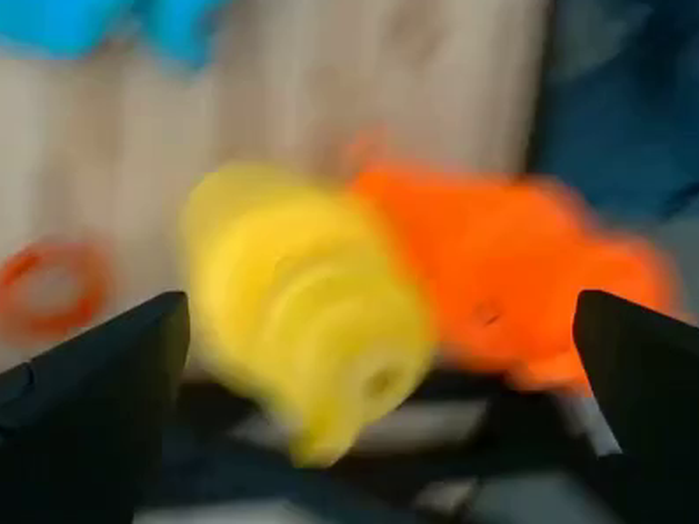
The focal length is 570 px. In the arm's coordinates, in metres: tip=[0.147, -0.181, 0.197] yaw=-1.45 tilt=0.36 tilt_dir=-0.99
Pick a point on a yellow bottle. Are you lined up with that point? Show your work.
Yellow bottle: pixel (314, 333)
Where the gripper would land: (294, 232)
Error right in the image ≈ -0.006 m, after correcting for the viewing angle (in raw pixels, the point is right of the landing spot)
Error up in the image ≈ -0.015 m
Image right, in the arm's axes = (cos(yaw), sin(yaw)) = (cos(-1.45), sin(-1.45)) = (0.121, -0.993)
Image up, in the arm's axes = (-sin(yaw), cos(yaw)) = (0.993, 0.121)
Move = error right × image right + error up × image up = -0.006 × (0.121, -0.993) + (-0.015) × (0.993, 0.121) = (-0.016, 0.004) m
New position = tip + move = (0.147, -0.181) + (-0.016, 0.004) = (0.131, -0.177) m
Distance to move = √((-0.016)² + 0.004²) = 0.016 m
Lined up (within 0.02 m)? 0.016 < 0.02, so yes
